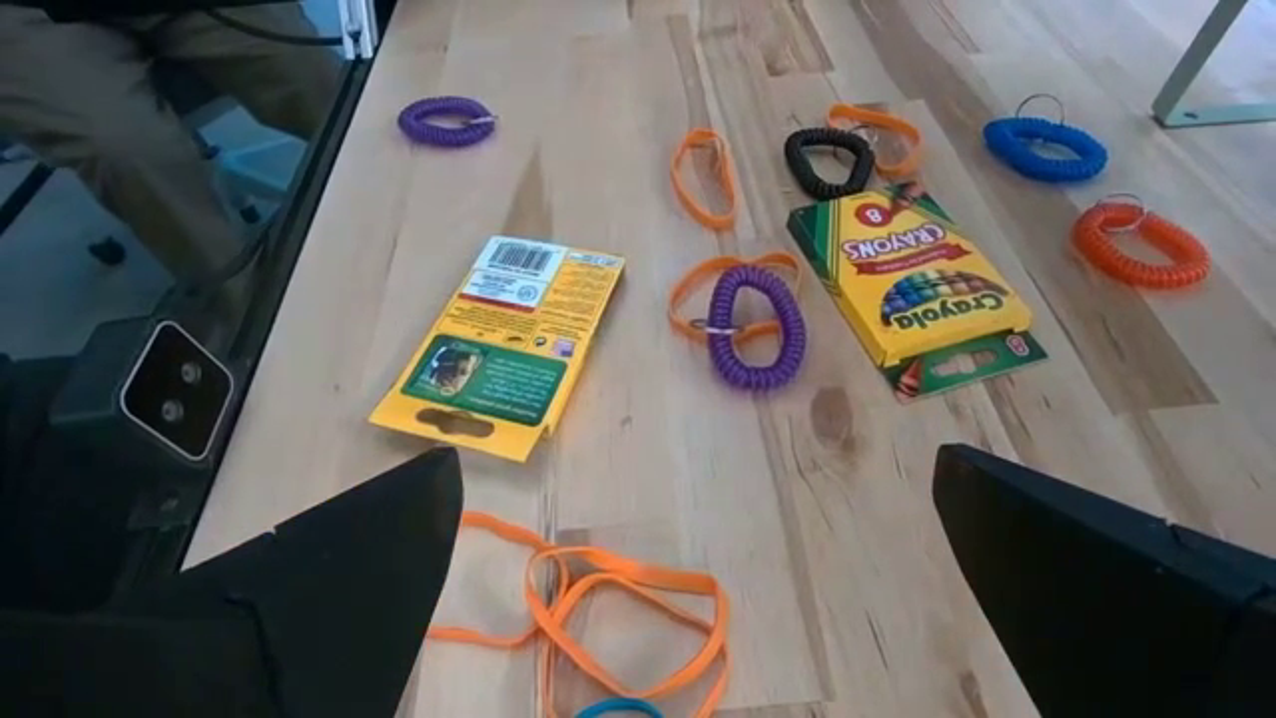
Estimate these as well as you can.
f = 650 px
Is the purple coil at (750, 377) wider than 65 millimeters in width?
no
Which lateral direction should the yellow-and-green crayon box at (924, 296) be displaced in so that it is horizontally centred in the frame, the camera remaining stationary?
left
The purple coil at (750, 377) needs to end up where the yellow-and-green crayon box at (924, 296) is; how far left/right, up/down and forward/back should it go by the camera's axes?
right by 79 millimeters; up by 35 millimeters; forward by 17 millimeters
